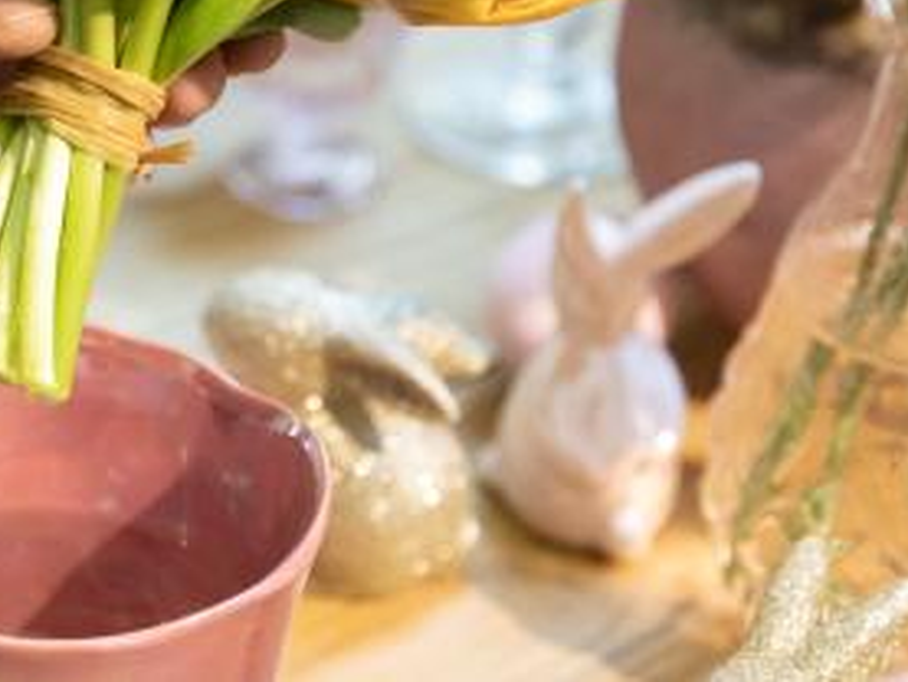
Lengthwise, the ceramic bunny figurine near column 611, row 375 comes in at around 86 millimetres.
By my estimate, the ceramic bunny figurine near column 611, row 375 is 969 millimetres from the camera.
